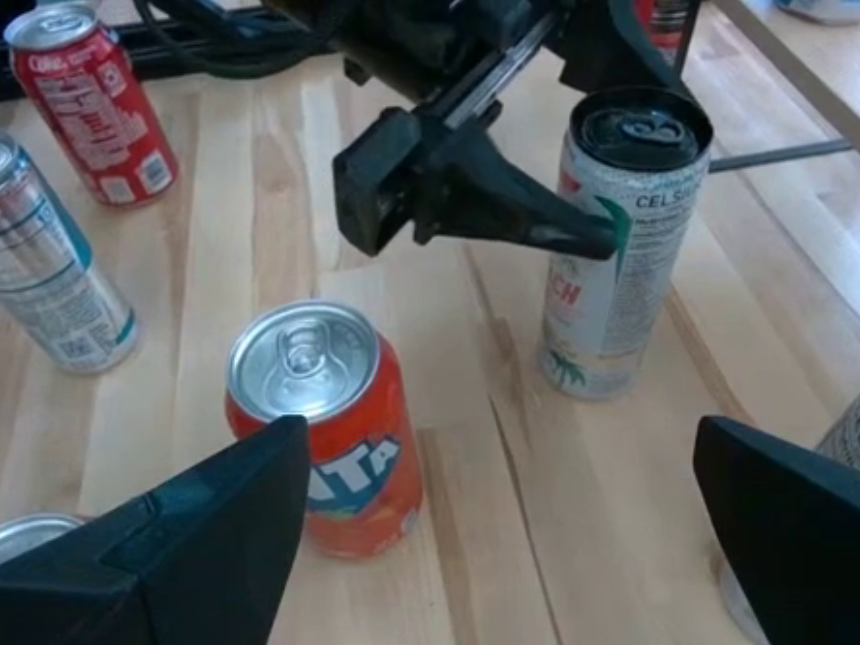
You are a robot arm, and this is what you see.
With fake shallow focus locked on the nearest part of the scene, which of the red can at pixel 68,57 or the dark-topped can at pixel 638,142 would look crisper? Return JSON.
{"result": "the dark-topped can"}
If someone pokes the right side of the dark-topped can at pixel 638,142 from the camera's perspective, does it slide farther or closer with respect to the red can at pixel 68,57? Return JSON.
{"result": "closer"}
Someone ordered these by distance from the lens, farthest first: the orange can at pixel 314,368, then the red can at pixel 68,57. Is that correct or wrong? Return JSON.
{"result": "wrong"}
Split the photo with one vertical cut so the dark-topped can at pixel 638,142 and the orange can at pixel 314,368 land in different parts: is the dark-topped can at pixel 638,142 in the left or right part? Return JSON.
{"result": "right"}
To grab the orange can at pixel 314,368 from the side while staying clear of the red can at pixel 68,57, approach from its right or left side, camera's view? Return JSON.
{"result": "right"}
